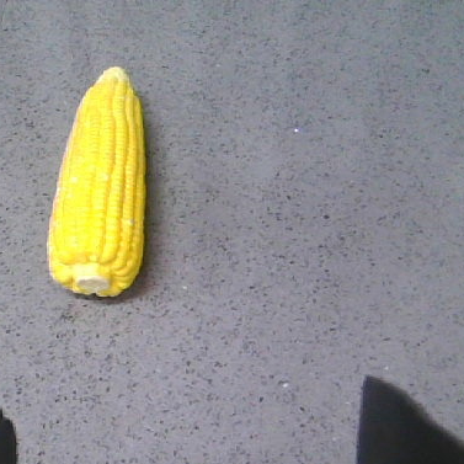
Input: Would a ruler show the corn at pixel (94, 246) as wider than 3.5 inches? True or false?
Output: False
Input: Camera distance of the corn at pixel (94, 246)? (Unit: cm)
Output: 30.8 centimetres
